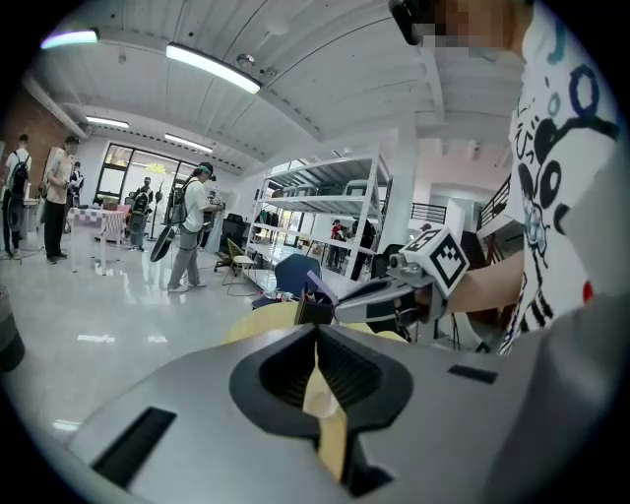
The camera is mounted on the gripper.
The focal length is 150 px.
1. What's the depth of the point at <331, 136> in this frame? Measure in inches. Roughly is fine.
88 in
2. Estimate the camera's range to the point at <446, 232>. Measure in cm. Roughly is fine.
15 cm
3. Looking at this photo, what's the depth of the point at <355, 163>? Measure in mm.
1418 mm
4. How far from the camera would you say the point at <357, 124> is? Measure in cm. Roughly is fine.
190 cm
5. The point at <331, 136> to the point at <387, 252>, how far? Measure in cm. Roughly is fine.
226 cm
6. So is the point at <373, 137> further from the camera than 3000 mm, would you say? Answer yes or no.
no
